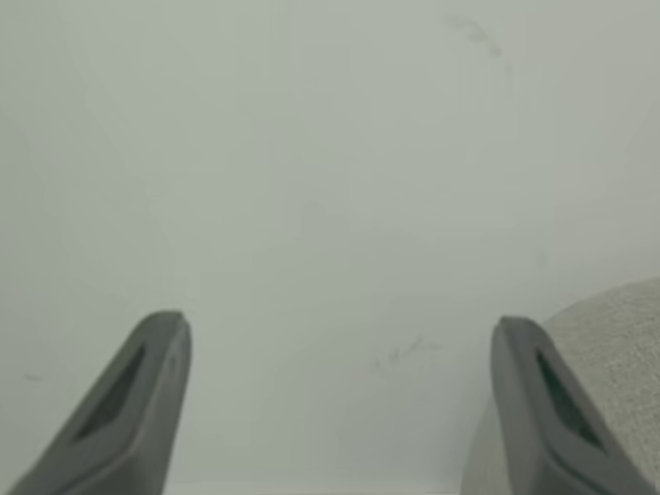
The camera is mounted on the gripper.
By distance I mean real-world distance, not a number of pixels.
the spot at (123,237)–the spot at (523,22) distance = 12 in.
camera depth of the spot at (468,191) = 20 in.
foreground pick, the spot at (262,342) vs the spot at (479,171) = The spot at (479,171).
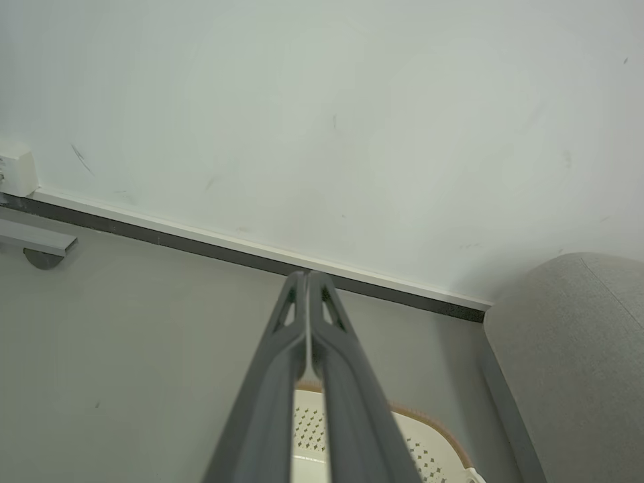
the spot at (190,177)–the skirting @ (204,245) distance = 7 in.
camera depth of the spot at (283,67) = 21 in.
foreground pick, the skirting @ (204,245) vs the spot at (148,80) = The spot at (148,80).
